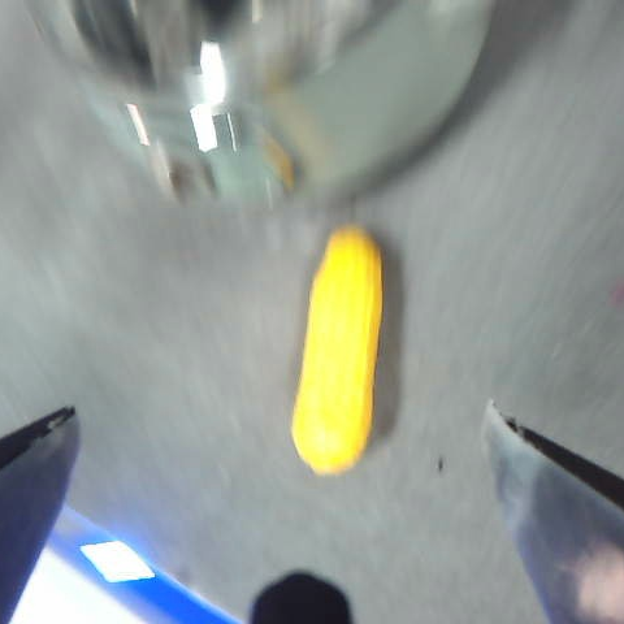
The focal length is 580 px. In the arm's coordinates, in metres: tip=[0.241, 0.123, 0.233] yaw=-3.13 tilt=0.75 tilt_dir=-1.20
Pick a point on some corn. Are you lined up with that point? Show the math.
Corn: pixel (339, 347)
Where the gripper would land if it went straight down: (413, 485)
Error right in the picture ≈ -0.030 m
Error up in the picture ≈ 0.068 m
Picture right, in the arm's axes = (cos(yaw), sin(yaw)) = (cos(-3.13), sin(-3.13)) = (-1.000, -0.012)
Picture up, in the arm's axes = (-sin(yaw), cos(yaw)) = (0.012, -1.000)
Move = error right × picture right + error up × picture up = -0.030 × (-1.000, -0.012) + 0.068 × (0.012, -1.000) = (0.031, -0.068) m
Goal = tip + move = (0.241, 0.123) + (0.031, -0.068) = (0.272, 0.055) m
Length of the move = √(0.031² + (-0.068)²) = 0.075 m
Lined up (within 0.02 m)? 0.075 ≥ 0.02, so no
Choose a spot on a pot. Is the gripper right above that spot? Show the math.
Pot: pixel (271, 78)
Where the gripper would land if it went straight down: (413, 485)
Error right in the picture ≈ -0.036 m
Error up in the picture ≈ 0.161 m
Picture right, in the arm's axes = (cos(yaw), sin(yaw)) = (cos(-3.13), sin(-3.13)) = (-1.000, -0.012)
Picture up, in the arm's axes = (-sin(yaw), cos(yaw)) = (0.012, -1.000)
Move = error right × picture right + error up × picture up = -0.036 × (-1.000, -0.012) + 0.161 × (0.012, -1.000) = (0.038, -0.161) m
Goal = tip + move = (0.241, 0.123) + (0.038, -0.161) = (0.279, -0.038) m
Length of the move = √(0.038² + (-0.161)²) = 0.165 m
Lined up (within 0.02 m)? 0.165 ≥ 0.02, so no
